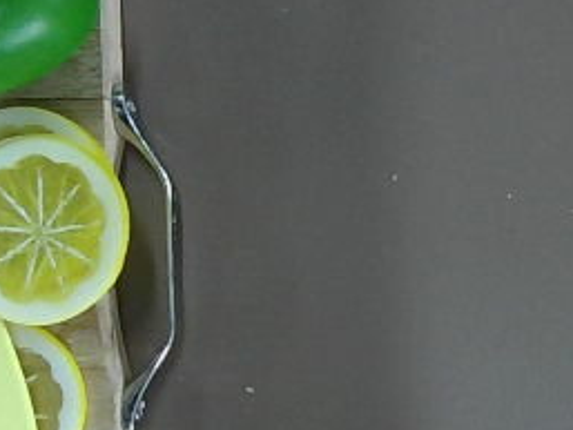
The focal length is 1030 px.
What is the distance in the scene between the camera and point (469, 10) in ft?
1.110

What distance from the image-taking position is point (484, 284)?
344mm

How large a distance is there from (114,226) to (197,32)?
74 millimetres

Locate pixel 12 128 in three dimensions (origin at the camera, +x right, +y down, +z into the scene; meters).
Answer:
(-0.087, -0.028, 0.344)

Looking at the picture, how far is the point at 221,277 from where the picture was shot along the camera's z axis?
36.1 centimetres

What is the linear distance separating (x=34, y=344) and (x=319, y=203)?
10.3cm

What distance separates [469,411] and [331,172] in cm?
9.4

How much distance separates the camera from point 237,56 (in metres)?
0.355

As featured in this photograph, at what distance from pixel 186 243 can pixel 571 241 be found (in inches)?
5.18

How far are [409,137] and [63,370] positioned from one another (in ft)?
0.449

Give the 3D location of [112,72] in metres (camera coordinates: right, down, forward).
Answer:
(-0.058, -0.048, 0.354)

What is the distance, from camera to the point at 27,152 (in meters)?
0.338

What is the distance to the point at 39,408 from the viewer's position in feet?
1.160

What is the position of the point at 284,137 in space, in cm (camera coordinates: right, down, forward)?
(-0.1, -2.7, 35.3)

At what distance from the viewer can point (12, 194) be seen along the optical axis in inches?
13.36

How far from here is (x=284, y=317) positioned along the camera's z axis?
358 millimetres

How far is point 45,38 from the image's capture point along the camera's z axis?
31.4cm
